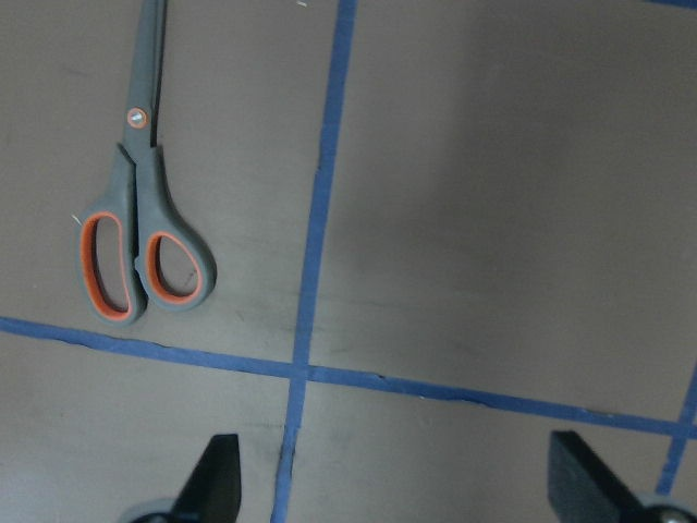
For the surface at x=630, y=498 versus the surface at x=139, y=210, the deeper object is the surface at x=139, y=210.
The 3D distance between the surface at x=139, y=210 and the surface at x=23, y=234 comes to 8 centimeters.
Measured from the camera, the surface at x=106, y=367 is 32 centimeters away.
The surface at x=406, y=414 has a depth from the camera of 32 centimeters.
